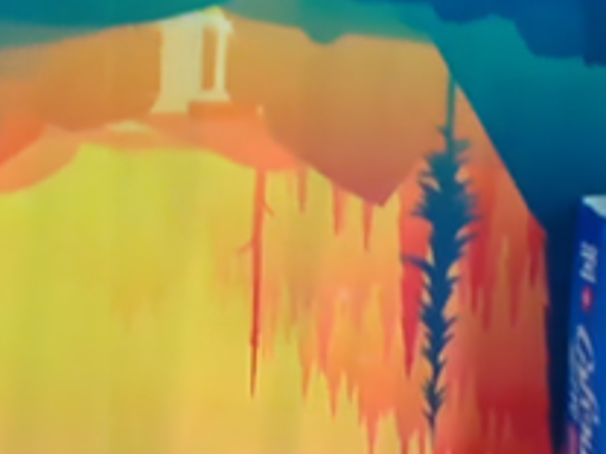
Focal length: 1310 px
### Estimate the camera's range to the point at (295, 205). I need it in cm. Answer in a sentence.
From where the picture was taken, the point at (295, 205) is about 40.3 cm away.

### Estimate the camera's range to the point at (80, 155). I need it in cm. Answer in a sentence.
From where the picture was taken, the point at (80, 155) is about 39.1 cm away.

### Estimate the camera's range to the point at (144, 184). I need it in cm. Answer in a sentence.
From where the picture was taken, the point at (144, 184) is about 39.5 cm away.

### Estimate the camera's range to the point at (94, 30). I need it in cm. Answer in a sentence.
From where the picture was taken, the point at (94, 30) is about 38.6 cm away.

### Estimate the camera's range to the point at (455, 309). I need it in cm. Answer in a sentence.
From where the picture was taken, the point at (455, 309) is about 41.5 cm away.

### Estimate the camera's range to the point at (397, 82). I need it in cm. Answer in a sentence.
From where the picture was taken, the point at (397, 82) is about 40.0 cm away.

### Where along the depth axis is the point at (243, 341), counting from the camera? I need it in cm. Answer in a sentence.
From the viewpoint of this photo, the point at (243, 341) is 40.8 cm away.

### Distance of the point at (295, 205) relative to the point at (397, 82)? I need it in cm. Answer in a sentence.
The real-world distance between the point at (397, 82) and the point at (295, 205) is approximately 4.9 cm.

